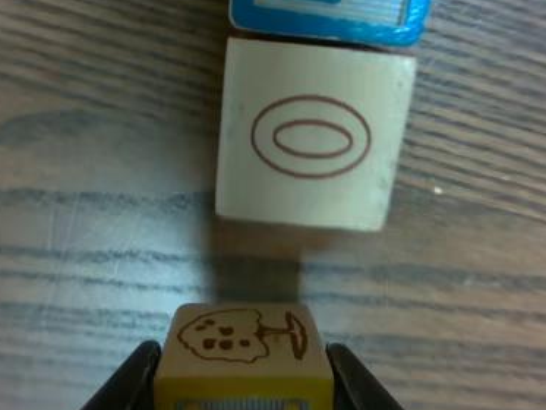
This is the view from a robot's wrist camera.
Along the viewing direction, how far away is the surface at (x=267, y=13), in inches?
Answer: 2.8in
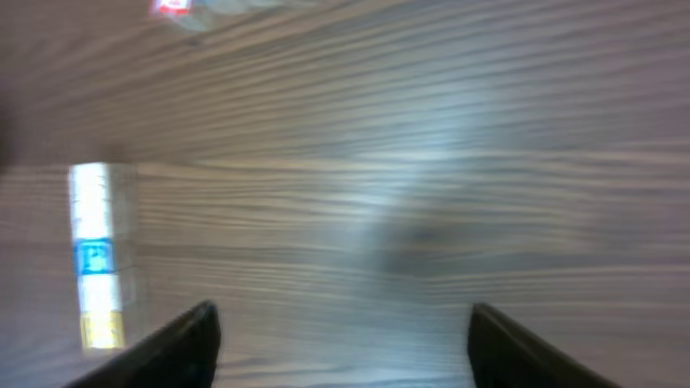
Along the viewing direction, how far away is the surface at (x=554, y=94), in inches?
Answer: 9.2in
